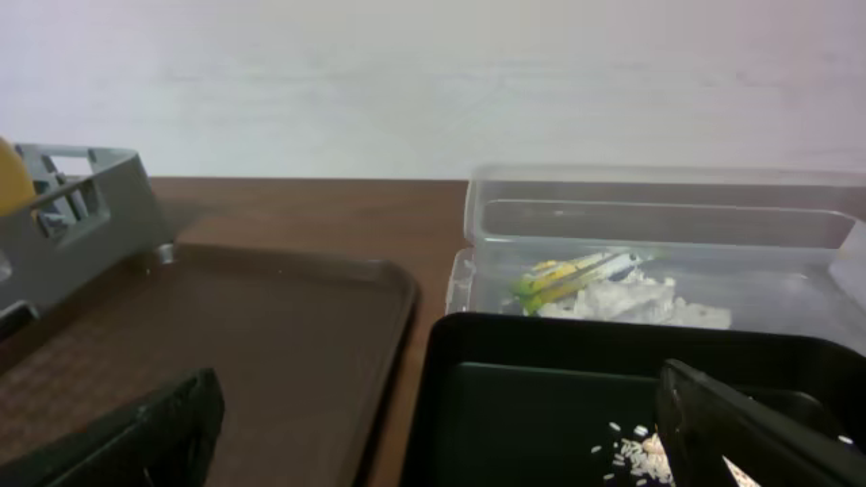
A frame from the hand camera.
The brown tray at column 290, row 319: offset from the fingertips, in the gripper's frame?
left: 11.8 cm, down: 14.2 cm, forward: 23.5 cm
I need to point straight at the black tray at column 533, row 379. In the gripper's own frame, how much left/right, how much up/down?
right: 7.3 cm, down: 14.5 cm
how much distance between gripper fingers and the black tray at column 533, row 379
about 23.5 cm
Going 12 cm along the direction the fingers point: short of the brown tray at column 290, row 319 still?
yes
